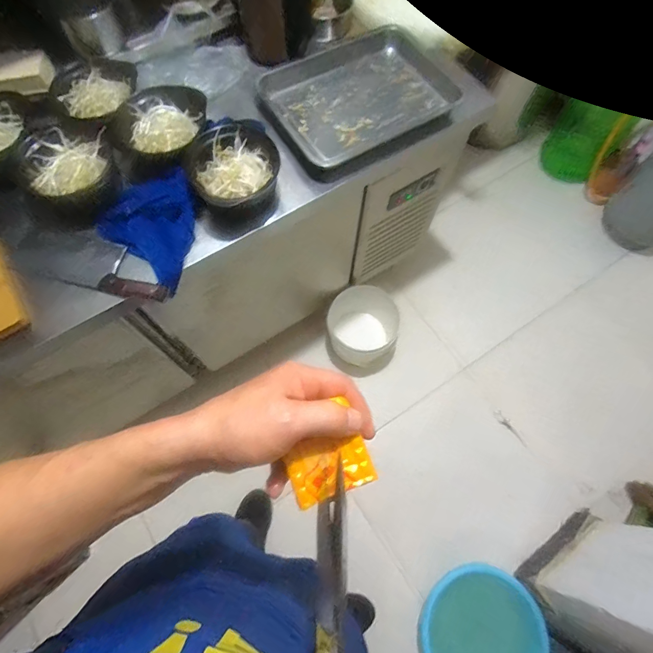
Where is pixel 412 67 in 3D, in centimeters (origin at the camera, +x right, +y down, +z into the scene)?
(20.3, -61.4, 94.3)

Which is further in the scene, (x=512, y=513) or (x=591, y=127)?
(x=591, y=127)

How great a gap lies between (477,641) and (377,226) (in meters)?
1.179

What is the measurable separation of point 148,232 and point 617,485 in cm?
155.3

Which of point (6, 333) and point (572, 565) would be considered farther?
point (572, 565)

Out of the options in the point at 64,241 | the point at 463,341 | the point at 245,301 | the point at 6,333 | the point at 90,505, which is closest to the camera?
the point at 90,505

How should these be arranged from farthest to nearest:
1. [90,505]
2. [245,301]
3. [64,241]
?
[245,301], [64,241], [90,505]

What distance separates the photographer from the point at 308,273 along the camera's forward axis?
1.120 metres

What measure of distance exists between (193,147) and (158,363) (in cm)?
54.0

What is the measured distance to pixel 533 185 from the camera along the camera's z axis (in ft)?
5.654

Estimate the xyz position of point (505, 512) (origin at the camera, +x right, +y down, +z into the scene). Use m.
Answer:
(0.578, 0.601, 1.288)

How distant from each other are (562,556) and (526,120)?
161.3 cm

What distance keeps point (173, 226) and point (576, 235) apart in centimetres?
162.1

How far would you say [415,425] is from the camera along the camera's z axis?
144.0cm

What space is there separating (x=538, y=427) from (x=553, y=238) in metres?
0.811

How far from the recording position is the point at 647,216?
58.50 inches

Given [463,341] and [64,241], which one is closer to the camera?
[64,241]

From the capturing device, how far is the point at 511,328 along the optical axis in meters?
1.485

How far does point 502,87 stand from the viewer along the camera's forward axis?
148.6 cm

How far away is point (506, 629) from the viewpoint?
1092mm

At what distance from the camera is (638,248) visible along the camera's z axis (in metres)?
1.588

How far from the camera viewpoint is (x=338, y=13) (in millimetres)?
947

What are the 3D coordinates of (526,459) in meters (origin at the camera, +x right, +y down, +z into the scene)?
(0.661, 0.441, 1.319)
